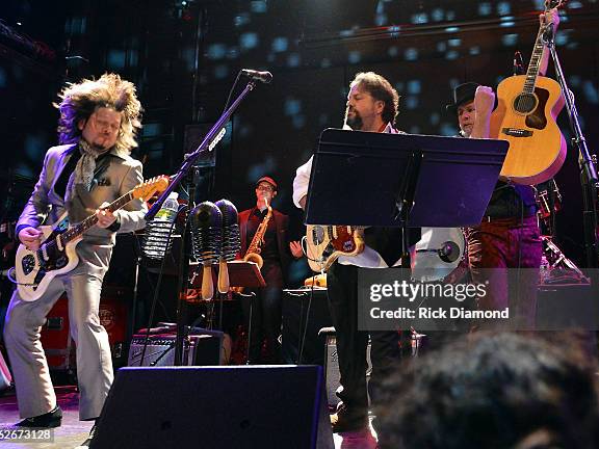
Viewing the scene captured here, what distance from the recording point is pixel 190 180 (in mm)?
3677

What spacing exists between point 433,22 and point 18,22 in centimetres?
598

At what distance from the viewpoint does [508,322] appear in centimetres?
345

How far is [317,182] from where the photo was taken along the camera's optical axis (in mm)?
2592

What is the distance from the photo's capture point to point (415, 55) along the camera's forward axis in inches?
319

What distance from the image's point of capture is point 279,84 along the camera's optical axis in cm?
880

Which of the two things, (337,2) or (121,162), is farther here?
(337,2)

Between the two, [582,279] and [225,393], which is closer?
[225,393]

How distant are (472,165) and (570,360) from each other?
2.03 m

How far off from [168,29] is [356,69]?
3191mm

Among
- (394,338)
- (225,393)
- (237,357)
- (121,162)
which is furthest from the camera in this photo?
(237,357)

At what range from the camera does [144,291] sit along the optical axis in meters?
8.29

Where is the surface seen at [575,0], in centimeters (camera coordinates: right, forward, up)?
(345, 745, 280)

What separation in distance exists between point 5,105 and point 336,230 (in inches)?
262

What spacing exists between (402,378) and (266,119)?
26.7 ft

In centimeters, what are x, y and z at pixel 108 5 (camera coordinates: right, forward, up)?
(-304, 950, 348)

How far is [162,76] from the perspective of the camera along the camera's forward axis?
30.6 ft

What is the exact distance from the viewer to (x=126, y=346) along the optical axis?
737cm

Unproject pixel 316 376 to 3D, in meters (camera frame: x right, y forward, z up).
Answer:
(0.05, 1.85, -0.47)

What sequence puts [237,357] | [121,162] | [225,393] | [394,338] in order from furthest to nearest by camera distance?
1. [237,357]
2. [121,162]
3. [394,338]
4. [225,393]

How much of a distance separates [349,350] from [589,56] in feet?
19.2

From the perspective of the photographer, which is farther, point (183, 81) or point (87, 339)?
point (183, 81)

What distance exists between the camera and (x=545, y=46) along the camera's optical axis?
397cm
